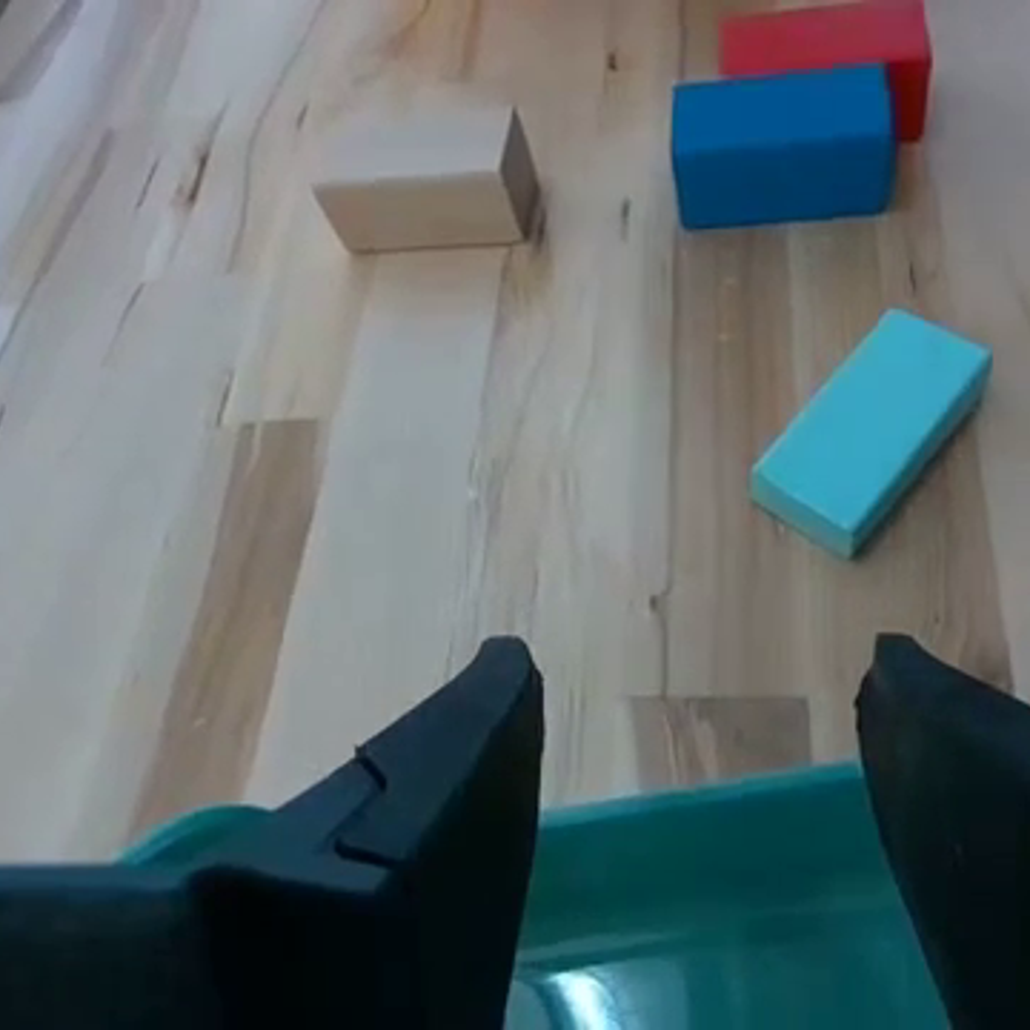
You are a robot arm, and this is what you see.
(1) To swap the blue block near column 785, row 138 and the plain wood-coloured block near column 427, row 184, which way should someone at the camera slide the plain wood-coloured block near column 427, row 184, left or right?
Solution: Right.
(2) Is it false that the blue block near column 785, row 138 sits right of the photo's centre?
Solution: No.
(3) Which side edge, right or left, would the red bar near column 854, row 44 leave the frame through if it took the shortest horizontal path out?
Solution: Right.
(4) If the robot turns its camera a little to the left, does the red bar move toward the middle of the view?
Solution: No.
